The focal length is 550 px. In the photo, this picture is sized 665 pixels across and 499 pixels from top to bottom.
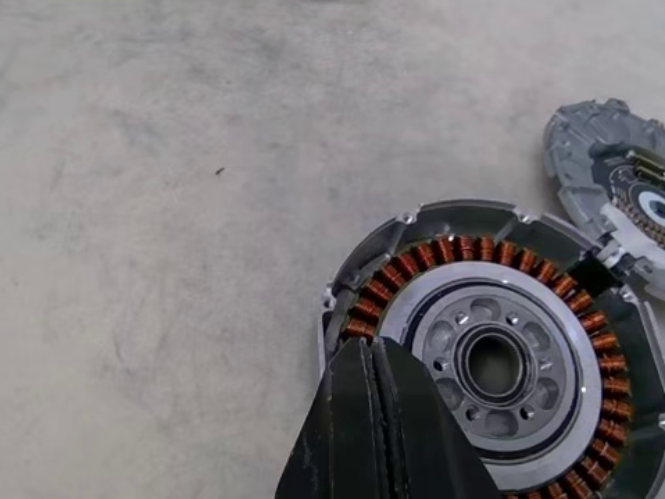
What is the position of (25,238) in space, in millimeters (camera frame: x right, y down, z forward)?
(-79, -3, 135)

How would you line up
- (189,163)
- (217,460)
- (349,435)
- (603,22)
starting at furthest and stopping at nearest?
(603,22) > (189,163) > (217,460) > (349,435)

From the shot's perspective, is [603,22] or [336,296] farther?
[603,22]

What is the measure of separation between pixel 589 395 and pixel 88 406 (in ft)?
0.37

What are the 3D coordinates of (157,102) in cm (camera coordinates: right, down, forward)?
(-5.3, -4.4, 16.3)

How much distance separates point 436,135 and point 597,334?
0.08 metres

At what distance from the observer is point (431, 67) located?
19.1cm

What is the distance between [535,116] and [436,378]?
111mm

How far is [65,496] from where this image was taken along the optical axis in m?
0.11

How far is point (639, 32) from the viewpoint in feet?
0.72

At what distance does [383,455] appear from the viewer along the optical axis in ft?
0.23

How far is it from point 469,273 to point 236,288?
0.06 metres

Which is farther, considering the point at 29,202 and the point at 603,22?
the point at 603,22

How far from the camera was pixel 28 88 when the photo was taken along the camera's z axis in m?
0.16

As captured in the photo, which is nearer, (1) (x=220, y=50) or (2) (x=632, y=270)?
(2) (x=632, y=270)

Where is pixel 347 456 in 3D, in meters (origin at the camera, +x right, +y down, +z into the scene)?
(0.002, 0.026, 0.067)

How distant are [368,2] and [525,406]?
15.0 cm

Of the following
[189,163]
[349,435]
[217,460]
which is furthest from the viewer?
[189,163]

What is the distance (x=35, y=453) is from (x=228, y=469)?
42 millimetres

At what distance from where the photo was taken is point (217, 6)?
0.607ft

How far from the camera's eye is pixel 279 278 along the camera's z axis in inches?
5.66

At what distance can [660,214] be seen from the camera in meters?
0.16

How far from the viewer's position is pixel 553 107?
19.2 centimetres
